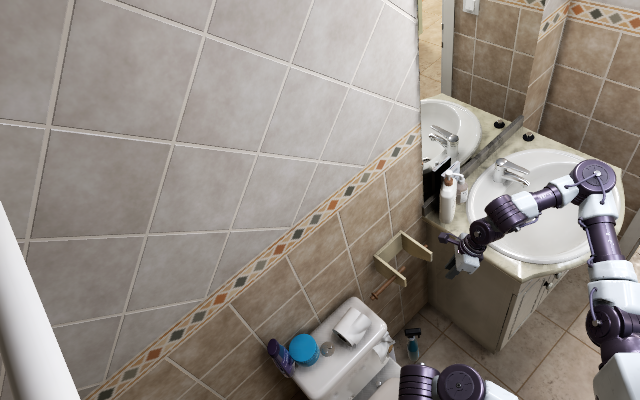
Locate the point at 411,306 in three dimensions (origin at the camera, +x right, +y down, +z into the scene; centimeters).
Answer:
(46.0, 53.6, 211.2)

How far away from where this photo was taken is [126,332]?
93.0 centimetres

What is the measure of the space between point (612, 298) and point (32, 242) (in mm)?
1144

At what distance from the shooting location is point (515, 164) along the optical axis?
156.1 centimetres

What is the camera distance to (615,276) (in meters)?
0.94

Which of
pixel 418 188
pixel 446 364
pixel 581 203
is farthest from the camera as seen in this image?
pixel 446 364

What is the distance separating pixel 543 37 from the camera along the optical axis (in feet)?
5.13

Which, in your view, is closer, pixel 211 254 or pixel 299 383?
pixel 211 254

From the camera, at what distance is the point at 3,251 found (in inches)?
9.35

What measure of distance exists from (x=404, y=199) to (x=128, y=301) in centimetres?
94.4

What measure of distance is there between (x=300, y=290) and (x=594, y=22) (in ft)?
4.71

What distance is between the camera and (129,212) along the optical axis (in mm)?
784

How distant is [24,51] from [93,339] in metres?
0.59

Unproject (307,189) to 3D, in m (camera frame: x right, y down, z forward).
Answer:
(-0.033, -0.027, 1.098)

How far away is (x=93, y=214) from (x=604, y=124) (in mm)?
1918

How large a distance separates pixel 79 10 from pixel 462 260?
103.2cm

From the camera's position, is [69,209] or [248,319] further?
[248,319]

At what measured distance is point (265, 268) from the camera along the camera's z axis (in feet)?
3.77

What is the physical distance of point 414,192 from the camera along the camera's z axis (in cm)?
150.5

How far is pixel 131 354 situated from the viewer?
97.5 cm

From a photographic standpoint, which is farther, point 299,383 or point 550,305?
point 550,305

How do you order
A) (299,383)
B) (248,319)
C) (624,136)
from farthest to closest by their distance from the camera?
(624,136)
(299,383)
(248,319)

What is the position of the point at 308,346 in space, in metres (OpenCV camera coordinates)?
(-0.039, 0.491, 1.408)
